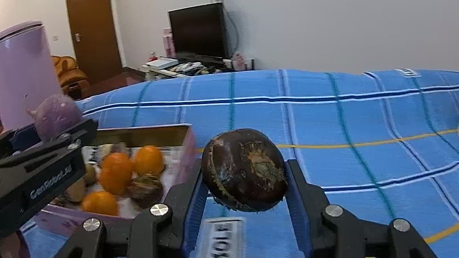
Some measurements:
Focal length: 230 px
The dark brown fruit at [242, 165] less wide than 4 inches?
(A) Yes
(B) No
A

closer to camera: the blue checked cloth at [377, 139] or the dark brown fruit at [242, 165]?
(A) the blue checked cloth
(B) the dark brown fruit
B

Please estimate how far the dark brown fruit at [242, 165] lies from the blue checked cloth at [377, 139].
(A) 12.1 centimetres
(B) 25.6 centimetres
B

